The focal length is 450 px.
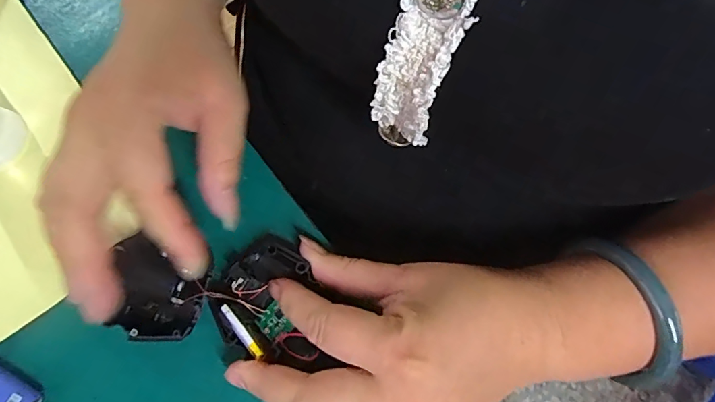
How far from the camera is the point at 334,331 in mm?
193

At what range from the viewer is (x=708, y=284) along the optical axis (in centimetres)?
21.5

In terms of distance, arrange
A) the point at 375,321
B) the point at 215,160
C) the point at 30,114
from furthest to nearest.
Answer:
the point at 30,114 > the point at 215,160 > the point at 375,321

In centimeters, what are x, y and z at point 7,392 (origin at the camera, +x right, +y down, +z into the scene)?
(-17.1, 9.4, 21.9)

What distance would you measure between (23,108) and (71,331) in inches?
5.36

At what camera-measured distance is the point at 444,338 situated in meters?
0.19

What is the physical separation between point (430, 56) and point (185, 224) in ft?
0.43

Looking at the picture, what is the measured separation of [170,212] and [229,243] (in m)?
0.05

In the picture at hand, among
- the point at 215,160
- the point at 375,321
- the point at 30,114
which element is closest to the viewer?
the point at 375,321

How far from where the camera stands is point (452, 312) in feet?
0.64

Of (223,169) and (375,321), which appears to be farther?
(223,169)

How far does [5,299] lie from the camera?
0.23m

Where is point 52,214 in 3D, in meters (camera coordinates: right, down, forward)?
(-0.134, 0.006, 0.194)

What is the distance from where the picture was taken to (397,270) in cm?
22.5

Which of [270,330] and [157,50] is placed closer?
[157,50]

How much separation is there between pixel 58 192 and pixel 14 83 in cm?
13.1

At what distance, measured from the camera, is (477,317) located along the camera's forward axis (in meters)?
0.20

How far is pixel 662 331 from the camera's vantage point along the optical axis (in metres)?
0.21

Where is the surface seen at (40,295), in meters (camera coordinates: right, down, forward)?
(-0.170, 0.050, 0.238)

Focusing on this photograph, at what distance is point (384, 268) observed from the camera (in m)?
0.23

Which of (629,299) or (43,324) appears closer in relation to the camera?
(629,299)

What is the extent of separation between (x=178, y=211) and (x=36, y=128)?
5.20 inches

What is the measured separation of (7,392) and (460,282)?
0.23 m
